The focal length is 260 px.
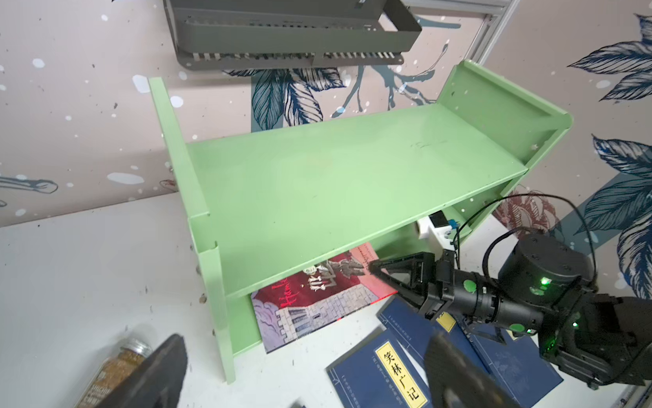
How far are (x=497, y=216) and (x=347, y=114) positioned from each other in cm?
55.0

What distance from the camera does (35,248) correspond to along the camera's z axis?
1.474 feet

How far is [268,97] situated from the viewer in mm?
591

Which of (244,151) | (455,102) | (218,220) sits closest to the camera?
(218,220)

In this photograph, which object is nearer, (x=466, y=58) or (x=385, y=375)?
(x=385, y=375)

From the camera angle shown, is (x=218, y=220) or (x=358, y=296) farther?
(x=358, y=296)

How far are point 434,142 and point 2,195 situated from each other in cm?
77.1

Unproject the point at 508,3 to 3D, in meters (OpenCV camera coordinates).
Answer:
(0.458, -0.474, 0.693)

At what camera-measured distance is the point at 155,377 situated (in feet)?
0.241

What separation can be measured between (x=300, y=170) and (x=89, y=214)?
0.503m

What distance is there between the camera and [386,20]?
54.8 centimetres

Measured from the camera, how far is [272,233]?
0.258 metres

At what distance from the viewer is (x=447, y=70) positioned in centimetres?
81.3

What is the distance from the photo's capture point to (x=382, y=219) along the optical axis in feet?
0.991

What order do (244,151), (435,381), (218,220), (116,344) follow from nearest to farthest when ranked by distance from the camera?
(435,381) < (218,220) < (244,151) < (116,344)

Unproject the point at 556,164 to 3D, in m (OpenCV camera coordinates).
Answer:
(0.567, -0.094, 0.703)

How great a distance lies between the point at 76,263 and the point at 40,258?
64 mm

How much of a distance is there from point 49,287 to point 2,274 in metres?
0.085

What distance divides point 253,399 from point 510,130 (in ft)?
1.855

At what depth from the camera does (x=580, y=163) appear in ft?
2.177

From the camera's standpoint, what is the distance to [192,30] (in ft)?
0.958

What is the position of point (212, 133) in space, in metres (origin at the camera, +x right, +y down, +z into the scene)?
(-0.261, -0.150, 0.579)

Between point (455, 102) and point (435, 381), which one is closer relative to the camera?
point (435, 381)
